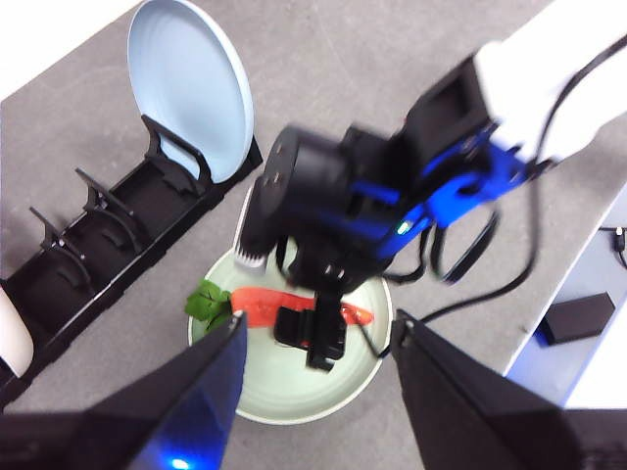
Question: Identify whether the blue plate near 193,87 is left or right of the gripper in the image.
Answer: Easy: left.

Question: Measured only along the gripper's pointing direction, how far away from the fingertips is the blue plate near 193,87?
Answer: The blue plate near 193,87: 41.8 cm.

